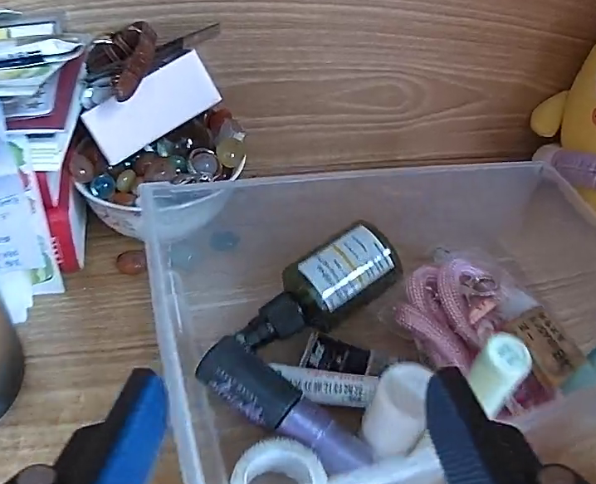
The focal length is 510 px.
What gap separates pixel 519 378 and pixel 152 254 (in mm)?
144

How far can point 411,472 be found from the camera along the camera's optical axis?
14.7 centimetres

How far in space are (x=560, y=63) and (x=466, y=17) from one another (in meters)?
0.12

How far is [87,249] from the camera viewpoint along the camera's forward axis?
307 mm

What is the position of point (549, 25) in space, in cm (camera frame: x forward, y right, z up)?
(37.5, 21.7, 18.8)

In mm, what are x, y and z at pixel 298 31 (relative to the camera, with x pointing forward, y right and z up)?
(329, 0, 145)

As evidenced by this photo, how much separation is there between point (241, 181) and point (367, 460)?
0.470 ft

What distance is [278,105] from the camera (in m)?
0.36

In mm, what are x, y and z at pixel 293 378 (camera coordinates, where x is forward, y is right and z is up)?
(234, -2, -64)

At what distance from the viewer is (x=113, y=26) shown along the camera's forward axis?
29.0 centimetres

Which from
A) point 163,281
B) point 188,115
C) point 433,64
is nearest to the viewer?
point 163,281

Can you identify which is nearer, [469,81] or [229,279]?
[229,279]

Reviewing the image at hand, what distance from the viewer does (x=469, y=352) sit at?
9.53 inches

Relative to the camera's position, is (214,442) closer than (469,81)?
Yes

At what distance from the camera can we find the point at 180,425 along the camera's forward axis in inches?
5.82

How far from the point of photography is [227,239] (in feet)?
0.90

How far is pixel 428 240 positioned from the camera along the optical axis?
1.043 ft

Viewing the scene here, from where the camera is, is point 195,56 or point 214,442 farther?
point 195,56

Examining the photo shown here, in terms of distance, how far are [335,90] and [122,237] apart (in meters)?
0.19

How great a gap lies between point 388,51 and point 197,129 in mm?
158

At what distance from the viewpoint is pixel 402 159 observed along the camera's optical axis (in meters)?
0.43

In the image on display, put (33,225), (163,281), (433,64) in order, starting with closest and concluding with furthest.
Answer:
(163,281), (33,225), (433,64)

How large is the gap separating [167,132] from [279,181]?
8.3cm
